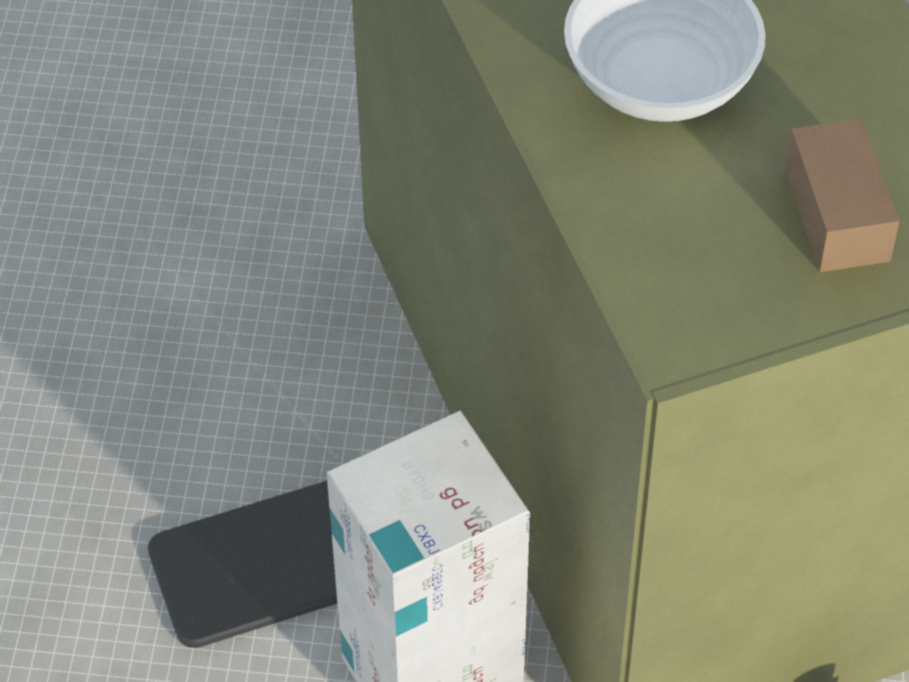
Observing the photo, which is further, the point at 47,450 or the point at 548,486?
the point at 47,450

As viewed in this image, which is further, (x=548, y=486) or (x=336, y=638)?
(x=336, y=638)

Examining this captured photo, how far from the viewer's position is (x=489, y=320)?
4.293 feet

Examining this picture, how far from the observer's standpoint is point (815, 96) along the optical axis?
1.168 m

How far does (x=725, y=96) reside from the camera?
1128mm

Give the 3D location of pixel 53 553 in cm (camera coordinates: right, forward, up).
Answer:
(-22.8, 142.6, -12.1)

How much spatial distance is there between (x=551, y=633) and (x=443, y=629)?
0.139 m

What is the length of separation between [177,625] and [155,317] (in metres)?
0.221

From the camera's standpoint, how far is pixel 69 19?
1671mm

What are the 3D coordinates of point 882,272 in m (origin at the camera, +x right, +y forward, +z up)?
(0.189, 1.107, 0.030)

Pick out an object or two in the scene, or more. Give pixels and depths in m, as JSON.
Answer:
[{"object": "box", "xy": [430, 560], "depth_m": 1.204}, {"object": "bowl", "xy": [665, 52], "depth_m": 1.180}]

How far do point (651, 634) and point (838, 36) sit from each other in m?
0.304

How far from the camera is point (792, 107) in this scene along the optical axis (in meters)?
1.164

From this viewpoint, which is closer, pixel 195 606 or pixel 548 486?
pixel 548 486

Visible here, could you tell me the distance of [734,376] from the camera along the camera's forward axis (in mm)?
1073

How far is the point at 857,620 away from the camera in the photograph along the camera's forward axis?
1.305m

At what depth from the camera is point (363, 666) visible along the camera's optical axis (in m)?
1.342

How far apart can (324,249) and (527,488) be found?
282 millimetres
